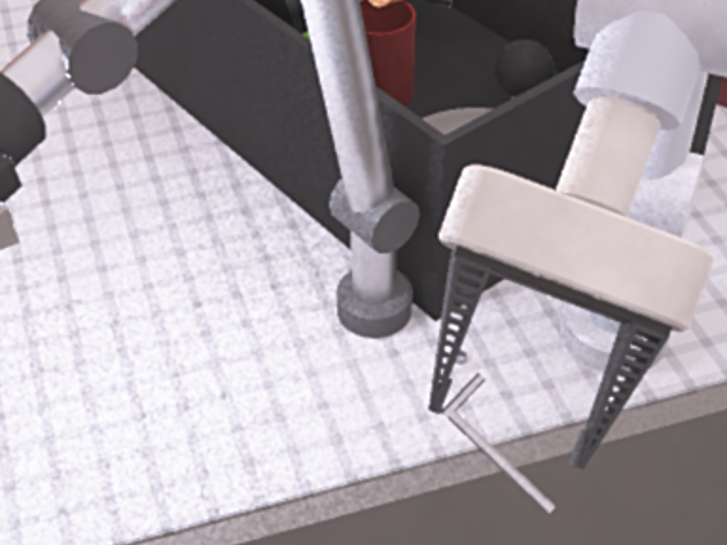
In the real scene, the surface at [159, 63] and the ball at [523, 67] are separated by 0.43 metres, point to point.
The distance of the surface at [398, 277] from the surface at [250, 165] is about 0.27 metres.
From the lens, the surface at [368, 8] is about 1.42 metres away.
